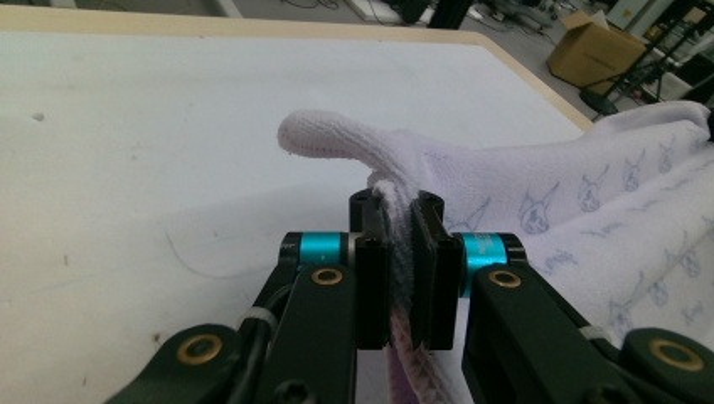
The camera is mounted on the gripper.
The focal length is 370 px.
(1) Give me the range from the camera to the point at <83, 148>.
Solution: 20.6 cm
(2) Say the depth of the point at <413, 261>.
Solution: 9.2 cm
(3) distance from camera to the point at <265, 201>?
Solution: 22.4 cm
